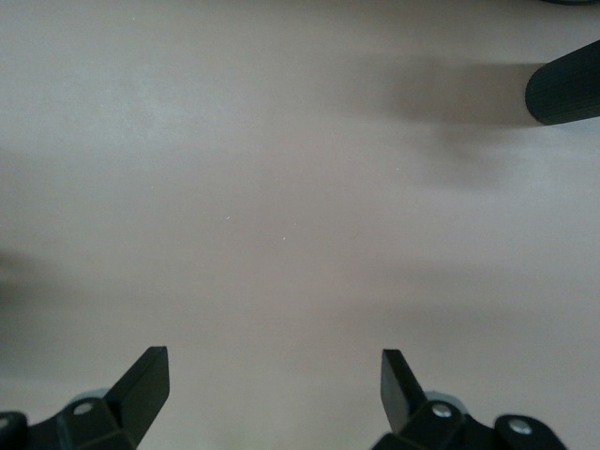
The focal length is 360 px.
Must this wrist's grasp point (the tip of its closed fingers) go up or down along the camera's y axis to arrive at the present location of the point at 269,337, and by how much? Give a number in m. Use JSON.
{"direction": "down", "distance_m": 0.132}

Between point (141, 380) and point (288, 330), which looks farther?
point (288, 330)

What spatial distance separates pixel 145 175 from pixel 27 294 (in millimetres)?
291

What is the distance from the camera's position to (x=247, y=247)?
59.8 centimetres

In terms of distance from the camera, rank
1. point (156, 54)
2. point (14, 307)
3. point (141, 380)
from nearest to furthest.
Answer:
point (141, 380), point (156, 54), point (14, 307)

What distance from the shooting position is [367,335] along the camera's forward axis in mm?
624

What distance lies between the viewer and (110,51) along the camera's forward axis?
550mm

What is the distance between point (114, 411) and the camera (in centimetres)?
11.3

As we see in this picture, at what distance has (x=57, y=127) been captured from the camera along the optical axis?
1.854 ft

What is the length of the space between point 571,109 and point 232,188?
0.49 m

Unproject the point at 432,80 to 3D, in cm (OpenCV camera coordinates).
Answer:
(20.3, -22.8, 56.2)

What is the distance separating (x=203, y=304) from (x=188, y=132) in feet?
0.93

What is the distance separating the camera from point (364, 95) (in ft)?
1.85

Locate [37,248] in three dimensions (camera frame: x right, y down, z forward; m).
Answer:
(-0.437, 0.037, 0.594)

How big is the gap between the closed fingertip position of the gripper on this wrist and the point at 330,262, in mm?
444

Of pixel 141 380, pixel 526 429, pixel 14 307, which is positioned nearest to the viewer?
pixel 526 429

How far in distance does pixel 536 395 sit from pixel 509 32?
0.62 m

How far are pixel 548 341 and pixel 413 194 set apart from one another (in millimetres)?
360

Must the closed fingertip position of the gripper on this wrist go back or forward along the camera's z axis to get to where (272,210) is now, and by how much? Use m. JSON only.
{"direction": "forward", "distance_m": 0.426}

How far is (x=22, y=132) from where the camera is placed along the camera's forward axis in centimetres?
56.6

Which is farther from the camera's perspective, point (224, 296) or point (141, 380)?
point (224, 296)

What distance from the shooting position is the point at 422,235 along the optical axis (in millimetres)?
599

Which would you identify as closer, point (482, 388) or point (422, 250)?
point (422, 250)

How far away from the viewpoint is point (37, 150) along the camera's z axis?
0.57m

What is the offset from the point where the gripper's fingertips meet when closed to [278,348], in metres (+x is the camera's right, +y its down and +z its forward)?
(-0.030, 0.151, 0.462)

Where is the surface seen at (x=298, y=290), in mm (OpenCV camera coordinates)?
(-6, 107, 611)

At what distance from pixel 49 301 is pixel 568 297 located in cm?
88.7
